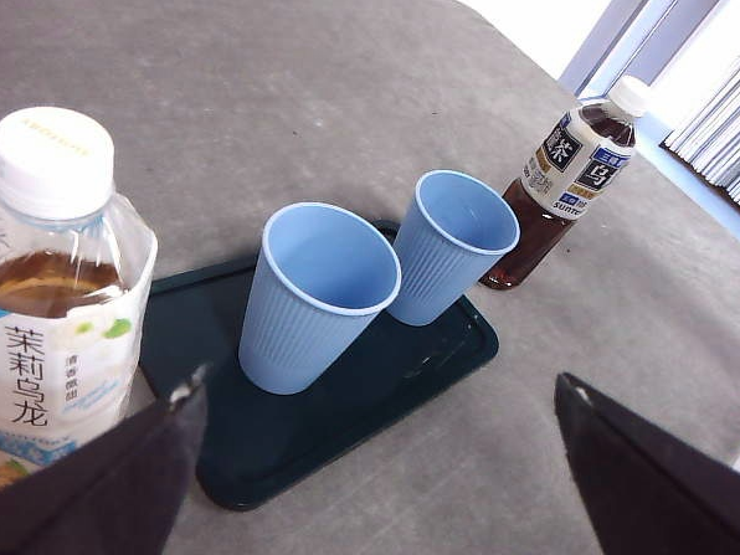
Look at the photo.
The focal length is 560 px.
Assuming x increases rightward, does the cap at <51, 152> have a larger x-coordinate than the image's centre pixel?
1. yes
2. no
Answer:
2
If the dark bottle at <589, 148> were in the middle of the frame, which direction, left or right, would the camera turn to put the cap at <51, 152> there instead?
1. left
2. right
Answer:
1
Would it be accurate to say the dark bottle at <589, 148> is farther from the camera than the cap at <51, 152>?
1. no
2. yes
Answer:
2
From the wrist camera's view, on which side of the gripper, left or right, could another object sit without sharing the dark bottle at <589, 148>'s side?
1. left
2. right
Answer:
1
